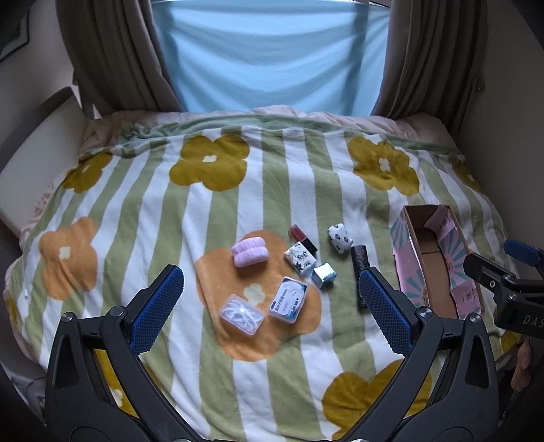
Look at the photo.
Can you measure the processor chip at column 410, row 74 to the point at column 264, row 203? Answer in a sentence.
I don't see the processor chip anywhere in the frame.
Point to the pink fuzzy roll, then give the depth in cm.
column 248, row 252, 45.2 centimeters
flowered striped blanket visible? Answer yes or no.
yes
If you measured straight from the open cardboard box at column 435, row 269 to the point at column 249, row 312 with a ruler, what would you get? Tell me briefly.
Approximately 49.1 centimeters.
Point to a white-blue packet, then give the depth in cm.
column 289, row 299, 38.9 centimeters
